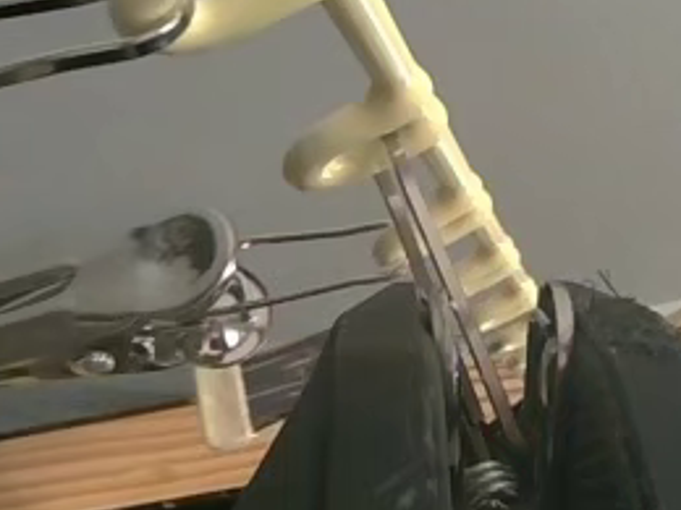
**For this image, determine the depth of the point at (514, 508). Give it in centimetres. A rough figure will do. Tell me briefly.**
From where the picture was taken, the point at (514, 508) is about 9 centimetres away.

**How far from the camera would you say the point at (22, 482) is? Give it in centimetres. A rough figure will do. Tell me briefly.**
The estimated depth of the point at (22, 482) from the camera is 55 centimetres.

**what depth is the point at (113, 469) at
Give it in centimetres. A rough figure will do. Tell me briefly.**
From the viewpoint of this photo, the point at (113, 469) is 54 centimetres away.

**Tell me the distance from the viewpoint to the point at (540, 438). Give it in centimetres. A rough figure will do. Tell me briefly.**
Measured from the camera, the point at (540, 438) is 9 centimetres away.

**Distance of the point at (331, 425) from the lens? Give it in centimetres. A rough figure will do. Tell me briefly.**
The distance from the camera to the point at (331, 425) is 8 centimetres.

